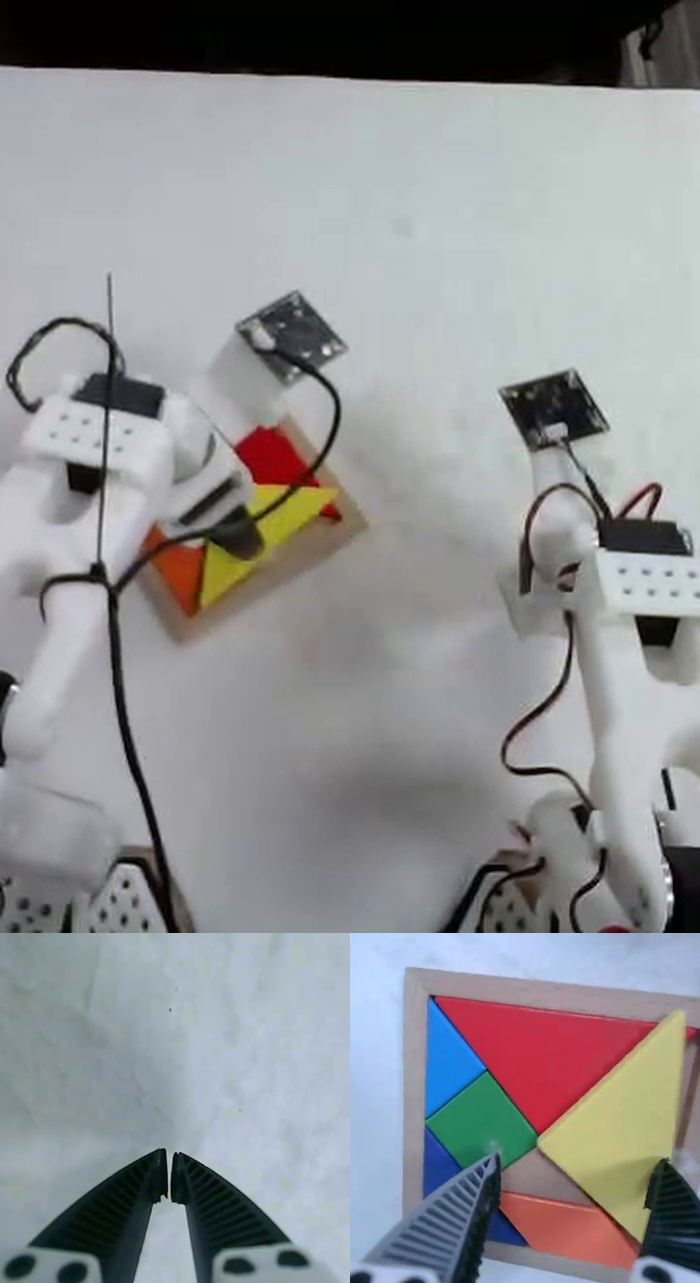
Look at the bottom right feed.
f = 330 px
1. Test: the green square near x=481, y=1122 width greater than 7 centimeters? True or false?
false
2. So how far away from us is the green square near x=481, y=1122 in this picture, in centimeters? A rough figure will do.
13
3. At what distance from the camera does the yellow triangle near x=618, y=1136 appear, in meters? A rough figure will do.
0.12
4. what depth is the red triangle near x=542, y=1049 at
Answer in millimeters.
124
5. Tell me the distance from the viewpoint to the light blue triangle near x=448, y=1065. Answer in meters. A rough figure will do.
0.13
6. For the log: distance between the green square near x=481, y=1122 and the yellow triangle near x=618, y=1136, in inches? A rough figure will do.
2
